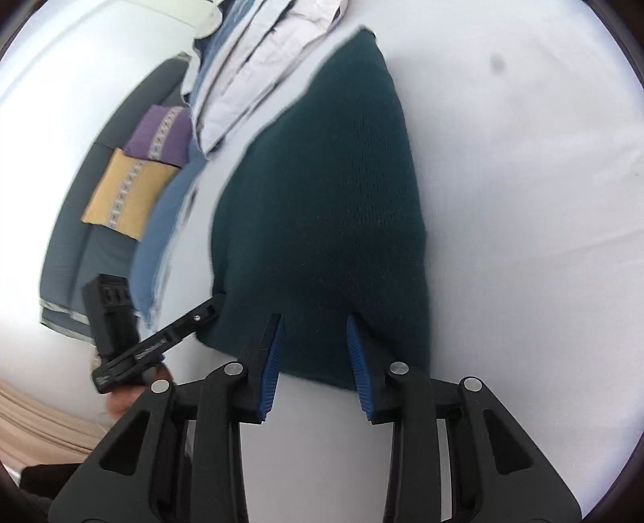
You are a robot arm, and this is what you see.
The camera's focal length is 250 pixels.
### From where the camera stands, is the point at (132, 194) or the point at (432, 271) closer?
The point at (432, 271)

### Give me the depth of the point at (172, 407). [cm]
About 6.0 centimetres

### farther from camera: the point at (471, 248) than the point at (281, 445)? Reply YES or NO.
NO

### Determine the additional camera distance of the point at (142, 147) over the point at (453, 231). [cm]
About 90.8 centimetres

### Distance of the point at (281, 445) relative to the point at (453, 231) (cm)?
About 20.9 centimetres

### Between the point at (471, 248) and the point at (142, 147), what's the distance (cm)?
About 158.3 centimetres

